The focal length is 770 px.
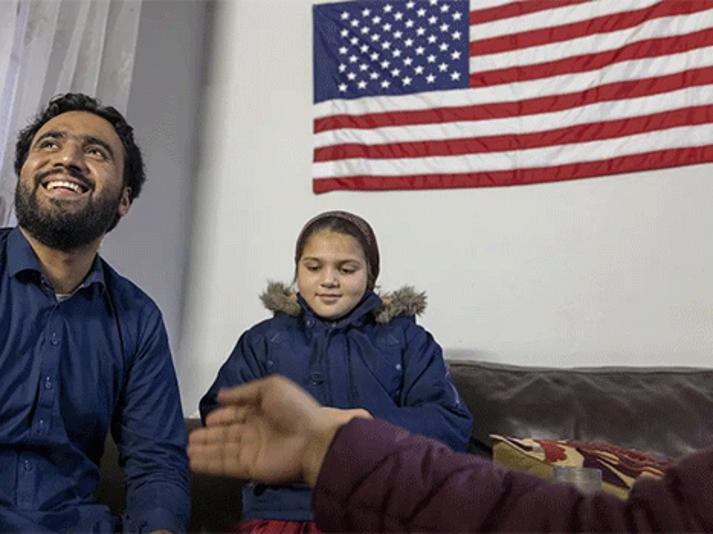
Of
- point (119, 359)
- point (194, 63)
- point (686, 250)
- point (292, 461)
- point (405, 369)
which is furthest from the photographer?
point (194, 63)

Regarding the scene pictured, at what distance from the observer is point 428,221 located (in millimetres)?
2750

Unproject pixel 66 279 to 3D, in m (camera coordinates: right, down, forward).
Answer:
(-0.57, 0.03, 1.50)

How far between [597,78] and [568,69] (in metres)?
0.10

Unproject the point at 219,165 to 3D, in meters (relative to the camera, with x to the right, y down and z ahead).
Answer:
(-0.55, -0.41, 3.09)

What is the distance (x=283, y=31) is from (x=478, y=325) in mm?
1435

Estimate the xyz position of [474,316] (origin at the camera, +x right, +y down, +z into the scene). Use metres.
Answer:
(0.40, 0.17, 2.63)

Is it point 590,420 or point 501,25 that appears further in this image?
point 501,25

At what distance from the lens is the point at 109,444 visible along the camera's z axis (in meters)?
1.85

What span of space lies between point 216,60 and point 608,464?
2.34m

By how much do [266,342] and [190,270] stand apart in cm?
121

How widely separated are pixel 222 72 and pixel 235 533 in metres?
2.09

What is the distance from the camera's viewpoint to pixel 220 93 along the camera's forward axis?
3154mm

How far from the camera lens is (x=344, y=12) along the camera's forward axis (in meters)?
2.95

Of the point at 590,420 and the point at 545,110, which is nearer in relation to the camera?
the point at 590,420

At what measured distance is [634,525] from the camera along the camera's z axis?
0.46 metres

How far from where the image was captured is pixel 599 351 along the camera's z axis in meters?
2.47

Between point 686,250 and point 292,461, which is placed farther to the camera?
point 686,250

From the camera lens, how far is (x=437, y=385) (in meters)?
1.78

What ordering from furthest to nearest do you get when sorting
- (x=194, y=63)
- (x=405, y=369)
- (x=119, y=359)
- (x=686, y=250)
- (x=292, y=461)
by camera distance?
(x=194, y=63), (x=686, y=250), (x=405, y=369), (x=119, y=359), (x=292, y=461)

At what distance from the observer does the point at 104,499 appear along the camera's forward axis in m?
1.77

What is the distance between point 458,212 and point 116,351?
60.0 inches

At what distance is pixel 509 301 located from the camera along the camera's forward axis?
260 centimetres
